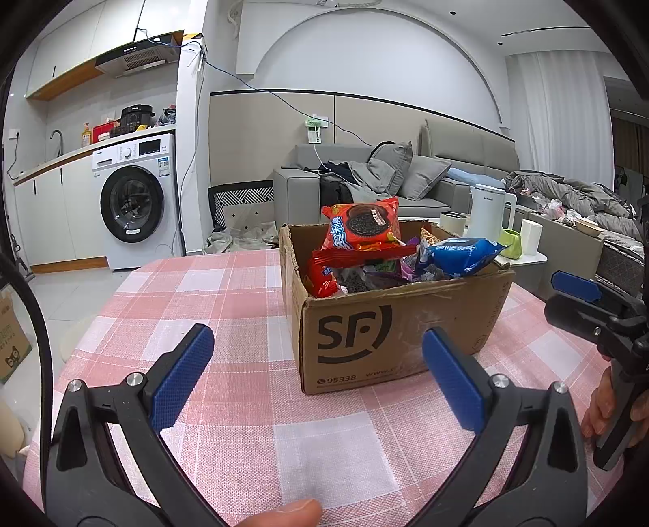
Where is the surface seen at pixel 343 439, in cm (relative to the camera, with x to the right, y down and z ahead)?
(2.4, 17.2, 18.7)

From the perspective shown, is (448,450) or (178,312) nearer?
(448,450)

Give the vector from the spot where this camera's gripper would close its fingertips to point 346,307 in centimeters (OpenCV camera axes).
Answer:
(2.2, 0.5, 5.8)

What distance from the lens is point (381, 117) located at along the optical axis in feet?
7.33

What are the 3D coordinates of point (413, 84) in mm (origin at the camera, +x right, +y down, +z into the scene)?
(1093, -1960, 2217)

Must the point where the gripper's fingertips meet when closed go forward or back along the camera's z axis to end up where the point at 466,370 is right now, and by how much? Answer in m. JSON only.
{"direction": "back", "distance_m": 0.059}

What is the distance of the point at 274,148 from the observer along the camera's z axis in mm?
2115

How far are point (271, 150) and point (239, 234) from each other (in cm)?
85.9

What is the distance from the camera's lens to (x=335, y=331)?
0.20 metres

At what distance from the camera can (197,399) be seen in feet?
0.71

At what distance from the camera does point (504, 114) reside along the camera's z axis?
8.726 ft

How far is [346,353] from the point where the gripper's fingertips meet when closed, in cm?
10.2

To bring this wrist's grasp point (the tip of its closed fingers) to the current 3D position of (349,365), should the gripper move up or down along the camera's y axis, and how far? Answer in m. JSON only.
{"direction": "down", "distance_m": 0.070}

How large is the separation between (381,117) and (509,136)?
258.9 centimetres

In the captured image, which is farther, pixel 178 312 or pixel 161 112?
pixel 161 112

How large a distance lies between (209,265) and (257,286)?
0.537 feet

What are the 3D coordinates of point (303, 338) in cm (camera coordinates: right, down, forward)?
(-1.2, 6.9, 20.1)

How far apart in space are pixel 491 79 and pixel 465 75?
0.68m

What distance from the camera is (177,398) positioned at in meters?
0.07

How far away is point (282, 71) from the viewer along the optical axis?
1.90 meters

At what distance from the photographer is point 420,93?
7.458ft

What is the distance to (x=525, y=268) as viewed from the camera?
0.84 m

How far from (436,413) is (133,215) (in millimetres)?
2130

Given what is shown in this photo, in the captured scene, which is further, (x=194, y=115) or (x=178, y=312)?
(x=194, y=115)

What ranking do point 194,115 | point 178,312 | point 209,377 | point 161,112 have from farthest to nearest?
point 161,112, point 194,115, point 178,312, point 209,377

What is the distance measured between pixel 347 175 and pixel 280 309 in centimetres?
174.4

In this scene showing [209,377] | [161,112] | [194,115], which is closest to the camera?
[209,377]
